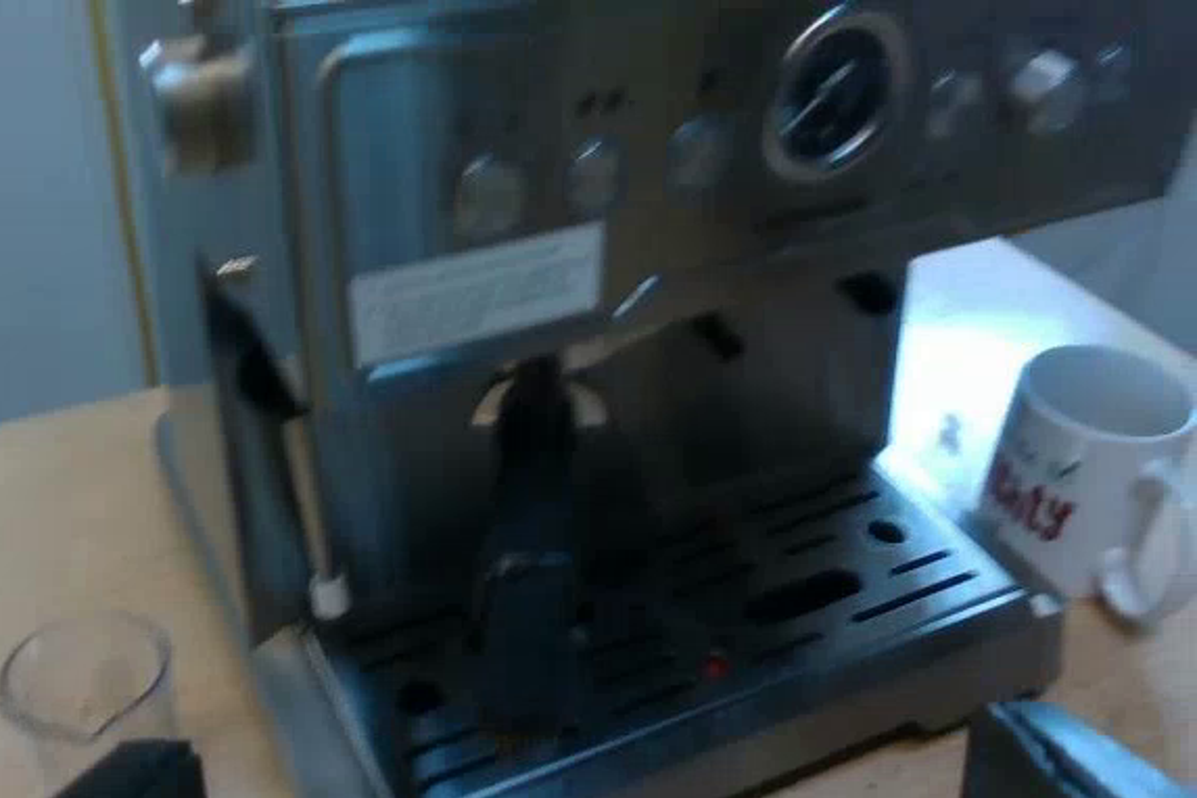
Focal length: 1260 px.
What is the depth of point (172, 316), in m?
0.507
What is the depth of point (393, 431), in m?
0.461
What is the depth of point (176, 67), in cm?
33.0
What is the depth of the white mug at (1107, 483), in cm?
59.7
